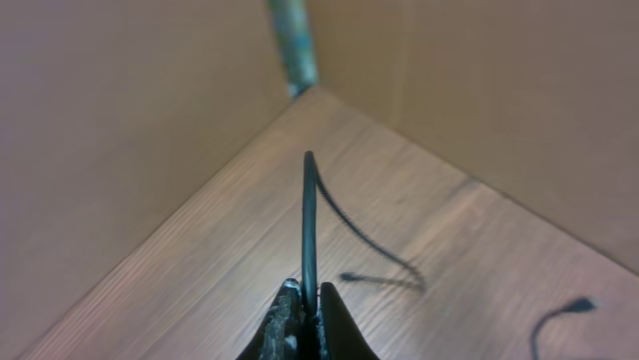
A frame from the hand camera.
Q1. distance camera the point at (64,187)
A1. Estimated at 435 mm.

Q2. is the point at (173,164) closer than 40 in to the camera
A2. Yep.

